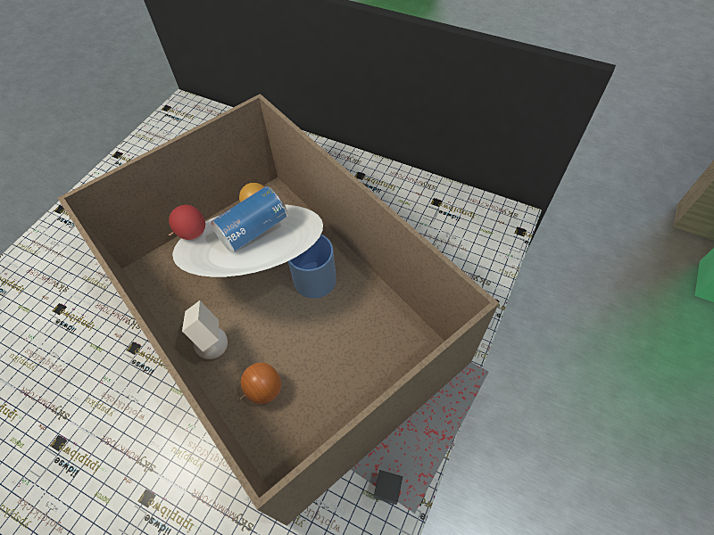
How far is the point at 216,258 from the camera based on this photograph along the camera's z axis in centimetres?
83.4

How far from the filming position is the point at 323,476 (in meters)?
0.650

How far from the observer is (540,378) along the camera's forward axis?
1.640 metres

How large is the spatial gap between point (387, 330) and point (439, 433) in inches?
7.91

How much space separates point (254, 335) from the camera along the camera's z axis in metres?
0.879

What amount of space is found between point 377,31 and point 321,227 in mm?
385

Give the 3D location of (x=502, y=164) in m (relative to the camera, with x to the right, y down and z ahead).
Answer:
(0.303, -0.215, 0.996)

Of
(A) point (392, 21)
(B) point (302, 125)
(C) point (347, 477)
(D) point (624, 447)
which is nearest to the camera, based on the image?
(C) point (347, 477)

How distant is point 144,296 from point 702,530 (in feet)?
5.417

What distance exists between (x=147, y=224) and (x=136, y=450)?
0.418m

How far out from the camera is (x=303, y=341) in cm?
87.1

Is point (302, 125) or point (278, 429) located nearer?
point (278, 429)

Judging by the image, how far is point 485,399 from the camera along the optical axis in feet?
5.267

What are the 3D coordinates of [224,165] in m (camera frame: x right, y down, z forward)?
(-0.268, -0.207, 0.964)

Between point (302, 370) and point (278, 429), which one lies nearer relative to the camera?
point (278, 429)

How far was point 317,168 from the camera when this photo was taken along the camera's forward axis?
2.880 ft

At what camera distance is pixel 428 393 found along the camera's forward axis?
0.769 metres

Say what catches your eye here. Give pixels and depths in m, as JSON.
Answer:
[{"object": "can", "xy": [249, 218], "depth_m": 0.814}, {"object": "plate", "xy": [253, 252], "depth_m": 0.834}, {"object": "block", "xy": [201, 325], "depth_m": 0.743}, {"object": "mug", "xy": [318, 277], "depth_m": 0.859}]
